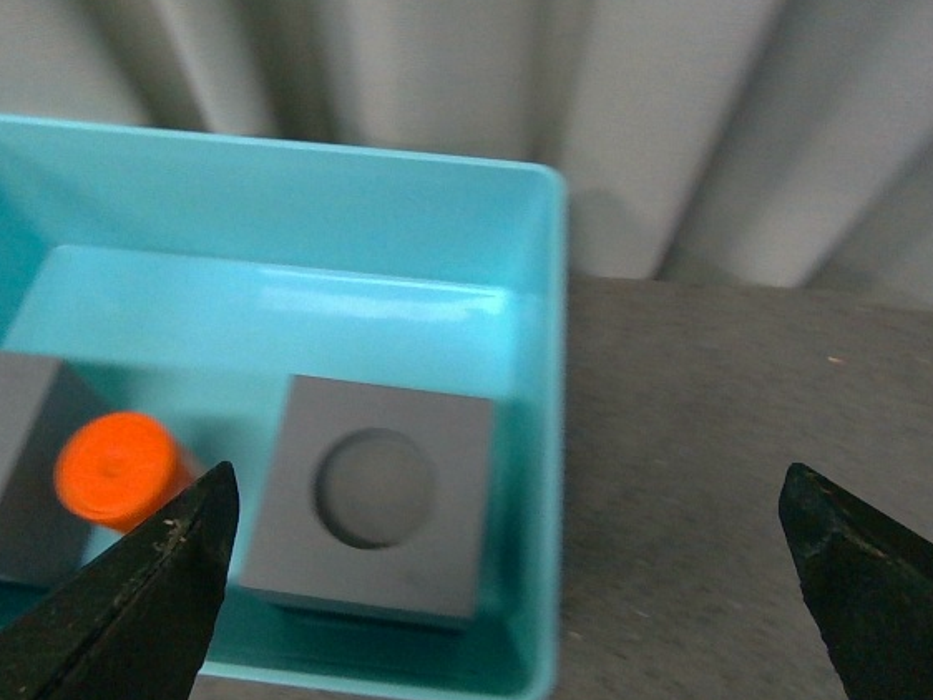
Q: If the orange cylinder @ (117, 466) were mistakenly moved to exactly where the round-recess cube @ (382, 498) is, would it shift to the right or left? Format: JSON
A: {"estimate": "right"}
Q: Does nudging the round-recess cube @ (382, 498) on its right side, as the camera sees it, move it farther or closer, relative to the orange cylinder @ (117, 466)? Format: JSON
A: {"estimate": "closer"}
